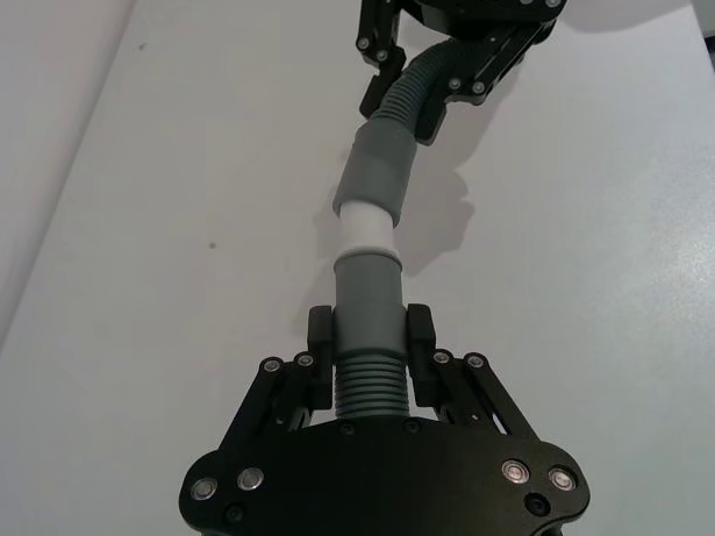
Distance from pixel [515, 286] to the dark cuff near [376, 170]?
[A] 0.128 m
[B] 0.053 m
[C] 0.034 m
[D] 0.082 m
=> [A]
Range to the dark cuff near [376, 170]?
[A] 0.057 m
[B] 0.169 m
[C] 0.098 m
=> [B]
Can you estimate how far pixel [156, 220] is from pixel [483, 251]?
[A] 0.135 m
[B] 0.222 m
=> [B]
